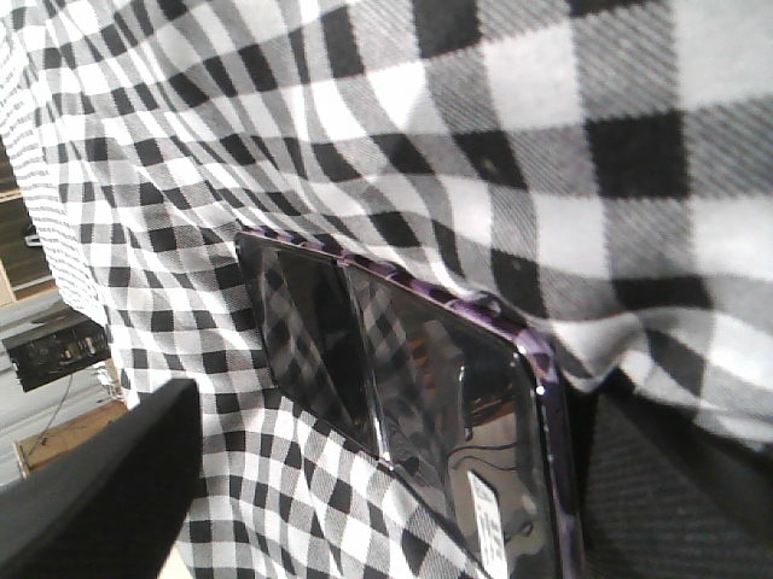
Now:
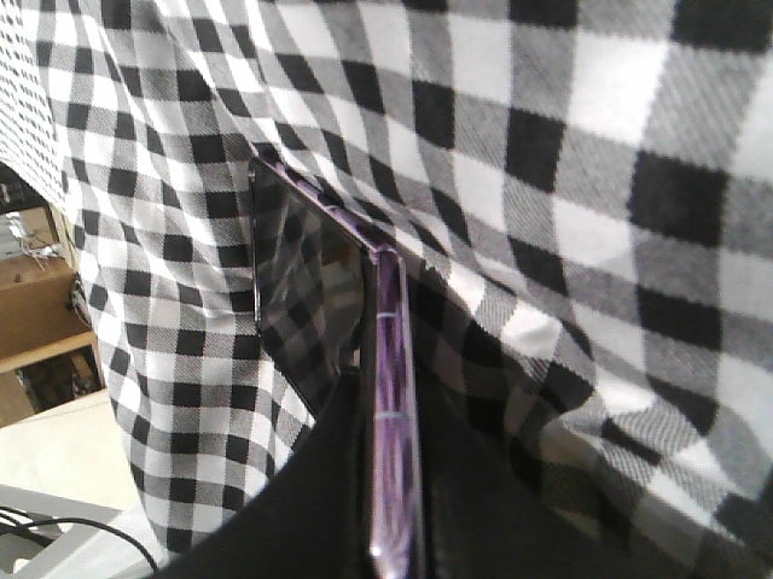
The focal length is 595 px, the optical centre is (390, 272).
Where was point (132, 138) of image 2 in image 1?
[123, 241]
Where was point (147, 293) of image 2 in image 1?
[147, 365]
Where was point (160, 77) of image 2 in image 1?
[127, 190]
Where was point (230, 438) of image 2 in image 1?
[233, 478]
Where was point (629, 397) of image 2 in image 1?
moved
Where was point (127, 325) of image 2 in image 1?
[139, 393]
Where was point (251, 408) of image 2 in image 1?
[246, 448]
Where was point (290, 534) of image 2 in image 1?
on the gripper
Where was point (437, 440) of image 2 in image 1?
on the gripper
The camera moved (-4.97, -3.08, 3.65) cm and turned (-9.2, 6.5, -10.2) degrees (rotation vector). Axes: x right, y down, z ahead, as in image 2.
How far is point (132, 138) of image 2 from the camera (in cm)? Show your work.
Same point in image 1: (123, 241)
Lens distortion: small
Corrected for the turn = (123, 241) rotated by (9.2, -6.5, 10.2) degrees = (48, 81)
Disparity in x = 48 - 132 = -84 px
Pixels from centre = 48 - 390 = -342 px
Depth = (focal length * move right - pixels from centre * move ahead) / disparity = (595 * (-4.97) - (-342) * 3.65) / (-84) = (-2957.15 - (-1248.3)) / (-84) = -1708.85 / (-84) = 20.3 cm
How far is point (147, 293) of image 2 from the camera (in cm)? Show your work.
Same point in image 1: (147, 365)
Lens distortion: small
Corrected for the turn = (147, 365) rotated by (9.2, -6.5, 10.2) degrees = (61, 219)
Disparity in x = 61 - 147 = -86 px
Pixels from centre = 61 - 390 = -329 px
Depth = (focal length * move right - pixels from centre * move ahead) / disparity = (595 * (-4.97) - (-329) * 3.65) / (-86) = (-2957.15 - (-1200.85)) / (-86) = -1756.3 / (-86) = 20.4 cm
